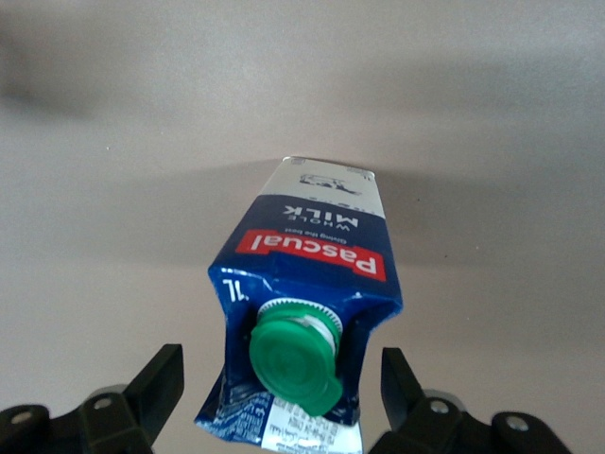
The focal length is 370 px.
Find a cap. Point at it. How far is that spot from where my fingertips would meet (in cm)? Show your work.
Where the fingertips would meet: at (282, 369), depth ≈ 16.4 cm
Cap: at (297, 333), depth ≈ 11.7 cm
Ahead = object depth - fingertip depth = 11.7 - 16.4 = -4.7 cm
Right of the fingertips ≈ 0.8 cm
Down from the fingertips ≈ -2.9 cm
Distance = sqrt(ahead^2 + right^2 + down^2) = sqrt((-4.7)^2 + 0.8^2 + (-2.9)^2) = 5.6 cm
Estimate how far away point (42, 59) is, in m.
0.29
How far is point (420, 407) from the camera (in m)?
0.11
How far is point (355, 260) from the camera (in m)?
0.14
